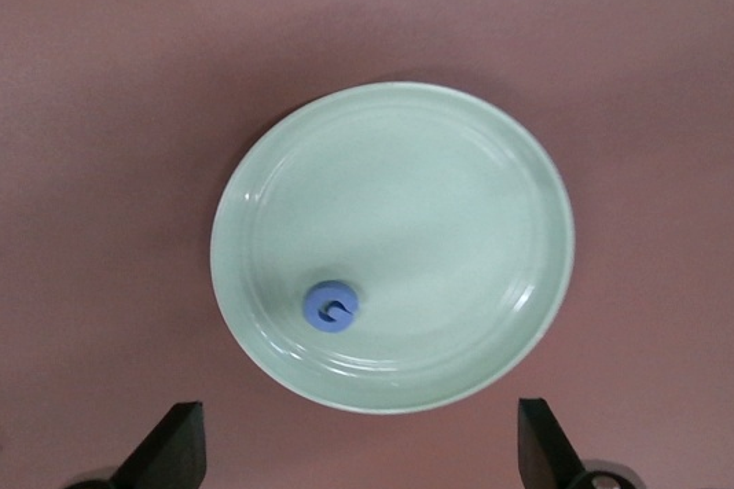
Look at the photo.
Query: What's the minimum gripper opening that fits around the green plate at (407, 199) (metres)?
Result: Roughly 0.197m.
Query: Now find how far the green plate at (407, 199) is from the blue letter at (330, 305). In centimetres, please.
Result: Close to 7.8cm.
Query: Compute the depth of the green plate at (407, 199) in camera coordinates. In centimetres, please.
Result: It's roughly 30.0cm from the lens.
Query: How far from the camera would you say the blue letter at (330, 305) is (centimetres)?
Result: Looks like 31.4cm.
